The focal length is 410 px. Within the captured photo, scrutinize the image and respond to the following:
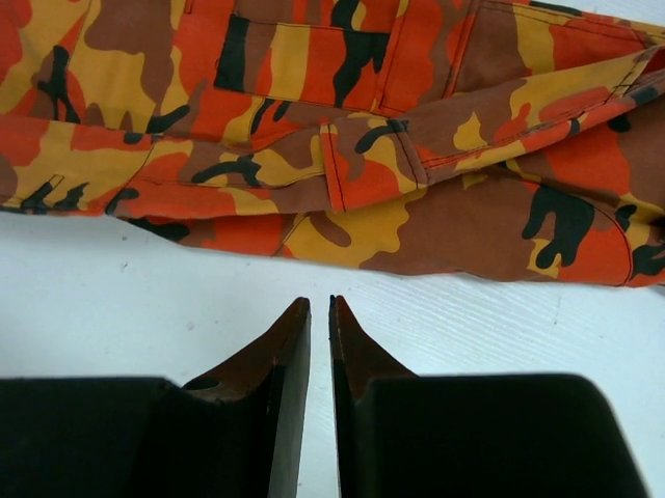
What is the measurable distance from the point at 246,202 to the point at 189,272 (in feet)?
0.42

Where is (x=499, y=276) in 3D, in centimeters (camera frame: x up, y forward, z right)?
(-2.0, 32.8, 13.2)

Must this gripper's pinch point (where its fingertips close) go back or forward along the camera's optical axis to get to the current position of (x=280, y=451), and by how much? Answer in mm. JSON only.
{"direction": "back", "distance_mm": 71}

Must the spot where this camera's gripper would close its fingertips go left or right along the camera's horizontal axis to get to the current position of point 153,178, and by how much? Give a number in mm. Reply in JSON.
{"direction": "left", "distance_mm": 135}

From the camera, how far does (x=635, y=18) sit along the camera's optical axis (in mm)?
321

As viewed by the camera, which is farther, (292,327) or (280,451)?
(292,327)

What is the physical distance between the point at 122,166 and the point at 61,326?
0.20 metres

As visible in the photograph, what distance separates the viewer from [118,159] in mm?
326

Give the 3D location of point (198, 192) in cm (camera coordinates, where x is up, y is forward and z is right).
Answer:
(4.5, 30.7, -10.1)

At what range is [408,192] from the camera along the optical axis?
0.32 m

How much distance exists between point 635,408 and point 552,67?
28.1cm

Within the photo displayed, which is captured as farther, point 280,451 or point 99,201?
point 99,201

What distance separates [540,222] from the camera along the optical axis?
30.9 centimetres

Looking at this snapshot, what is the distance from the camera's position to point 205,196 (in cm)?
30.3

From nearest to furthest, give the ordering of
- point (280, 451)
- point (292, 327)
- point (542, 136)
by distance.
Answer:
point (280, 451)
point (292, 327)
point (542, 136)

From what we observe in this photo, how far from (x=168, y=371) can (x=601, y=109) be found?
1.379 feet

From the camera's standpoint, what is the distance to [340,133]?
0.32 metres

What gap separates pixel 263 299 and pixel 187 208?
119 millimetres

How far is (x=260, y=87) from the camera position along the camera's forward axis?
1.198 ft

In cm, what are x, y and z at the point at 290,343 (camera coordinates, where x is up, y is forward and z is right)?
(-2.2, 9.8, -1.0)

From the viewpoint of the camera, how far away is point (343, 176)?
0.30 meters

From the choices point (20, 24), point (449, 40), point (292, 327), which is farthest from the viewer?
point (20, 24)

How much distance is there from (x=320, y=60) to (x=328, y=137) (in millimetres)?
84

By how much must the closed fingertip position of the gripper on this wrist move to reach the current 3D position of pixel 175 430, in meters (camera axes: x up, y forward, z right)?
(0.002, -0.111, -0.010)

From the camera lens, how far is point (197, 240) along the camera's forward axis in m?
0.36

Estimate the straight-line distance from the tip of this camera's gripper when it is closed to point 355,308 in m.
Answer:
0.22
